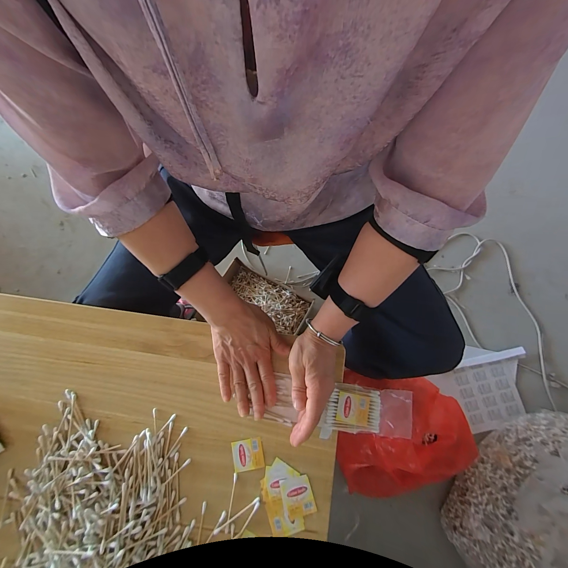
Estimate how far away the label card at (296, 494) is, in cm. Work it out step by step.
Edges: (292, 477), (302, 516)
True span ≈ 5.8 cm
Span in pixels = √((302 − 292)² + (516 − 477)²) = 40 px
Focal length ≈ 260 px
Depth = focal length × true span / span in pixels = 260 × 5.8 / 40 = 37.7 cm
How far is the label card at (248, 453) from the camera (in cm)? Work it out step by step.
Edges: (245, 439), (250, 471)
True span ≈ 4.7 cm
Span in pixels = √((250 − 245)² + (471 − 439)²) = 32 px
Depth = focal length × true span / span in pixels = 260 × 4.7 / 32 = 38.2 cm
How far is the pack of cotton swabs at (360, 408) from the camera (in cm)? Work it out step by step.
Edges: (324, 411), (412, 421)
True span ≈ 13.0 cm
Span in pixels = √((412 − 324)² + (421 − 411)²) = 89 px
Depth = focal length × true span / span in pixels = 260 × 13.0 / 89 = 38.0 cm
